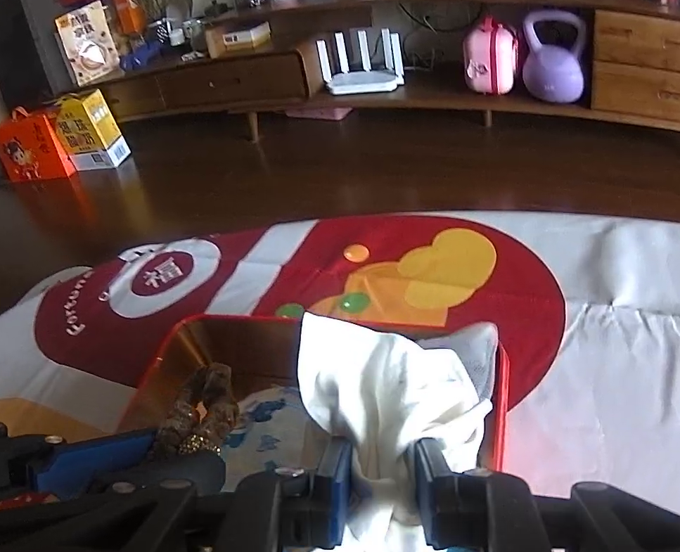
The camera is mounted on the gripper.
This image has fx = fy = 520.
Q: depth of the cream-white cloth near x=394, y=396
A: About 14.3 centimetres.
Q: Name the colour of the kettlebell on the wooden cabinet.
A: Light purple
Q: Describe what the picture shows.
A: A gripper is at a white cloth over a red-rimmed container of fabric items on a printed mat, with a wooden cabinet holding a router, a pink case and a kettlebell behind.
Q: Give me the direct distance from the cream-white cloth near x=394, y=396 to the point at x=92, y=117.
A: About 203.3 centimetres.
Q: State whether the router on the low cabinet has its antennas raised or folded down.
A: The router's antennas are raised upright.
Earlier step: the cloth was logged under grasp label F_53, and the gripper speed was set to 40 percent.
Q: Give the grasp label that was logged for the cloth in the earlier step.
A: F_53
